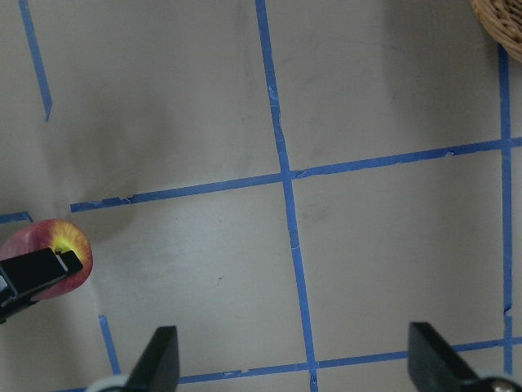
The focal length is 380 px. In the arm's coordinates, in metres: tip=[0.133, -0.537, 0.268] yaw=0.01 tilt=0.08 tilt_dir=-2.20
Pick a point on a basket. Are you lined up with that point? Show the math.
Basket: at (499, 16)
Going straight down, the gripper lands at: (285, 210)
Gap right in the image ~ 0.181 m
Gap up in the image ~ 0.179 m
Image right, in the arm's axes = (cos(yaw), sin(yaw)) = (cos(0.01), sin(0.01)) = (1.000, 0.010)
Image up, in the arm's axes = (-sin(yaw), cos(yaw)) = (-0.010, 1.000)
Move = gap right * image right + gap up * image up = 0.181 * (1.000, 0.010) + 0.179 * (-0.010, 1.000) = (0.179, 0.181) m
Goal = tip + move = (0.133, -0.537) + (0.179, 0.181) = (0.312, -0.356) m
Distance to move = sqrt(0.179**2 + 0.181**2) = 0.255 m
Lined up (within 0.02 m)? 0.255 >= 0.02, so no
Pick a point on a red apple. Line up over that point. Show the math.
Red apple: at (57, 234)
Going straight down, the gripper lands at: (285, 210)
Gap right in the image ~ -0.222 m
Gap up in the image ~ -0.008 m
Image right, in the arm's axes = (cos(yaw), sin(yaw)) = (cos(0.01), sin(0.01)) = (1.000, 0.010)
Image up, in the arm's axes = (-sin(yaw), cos(yaw)) = (-0.010, 1.000)
Move = gap right * image right + gap up * image up = -0.222 * (1.000, 0.010) + (-0.008) * (-0.010, 1.000) = (-0.222, -0.010) m
Goal = tip + move = (0.133, -0.537) + (-0.222, -0.010) = (-0.089, -0.547) m
Distance to move = sqrt((-0.222)**2 + (-0.010)**2) = 0.222 m
Lined up before the move (within 0.02 m)? 0.222 >= 0.02, so no
